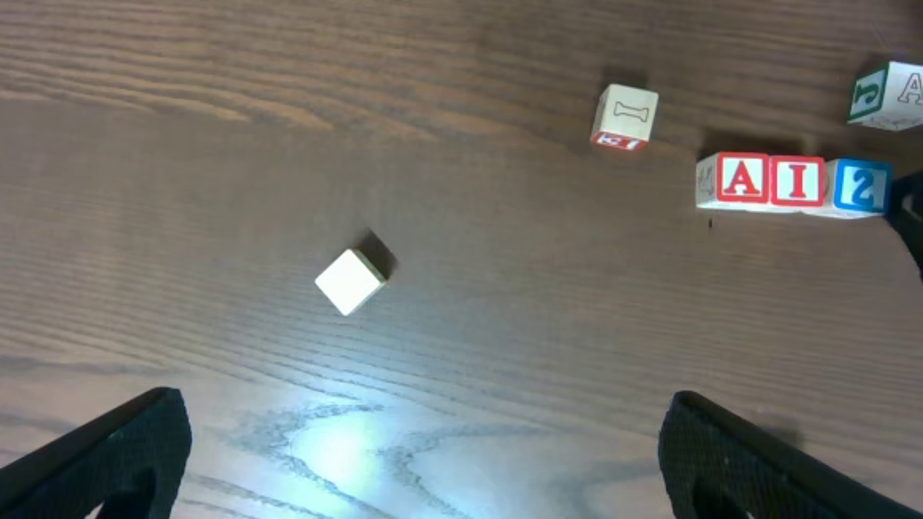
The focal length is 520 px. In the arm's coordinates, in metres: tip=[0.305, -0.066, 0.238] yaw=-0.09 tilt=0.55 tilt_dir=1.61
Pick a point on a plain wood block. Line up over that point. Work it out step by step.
Plain wood block: pixel (349, 281)
Where the gripper would land: (445, 316)
Gap right in the picture ≈ -0.058 m
Gap up in the picture ≈ 0.023 m
Picture right, in the arm's axes = (cos(yaw), sin(yaw)) = (cos(-0.09), sin(-0.09)) = (0.996, -0.090)
Picture up, in the arm's axes = (-sin(yaw), cos(yaw)) = (0.090, 0.996)
Move = gap right × picture right + gap up × picture up = -0.058 × (0.996, -0.090) + 0.023 × (0.090, 0.996) = (-0.056, 0.028) m
Target = tip + move = (0.305, -0.066) + (-0.056, 0.028) = (0.249, -0.038) m
Length of the move = √((-0.056)² + 0.028²) = 0.063 m
Lined up before the move (within 0.02 m)? 0.063 ≥ 0.02, so no
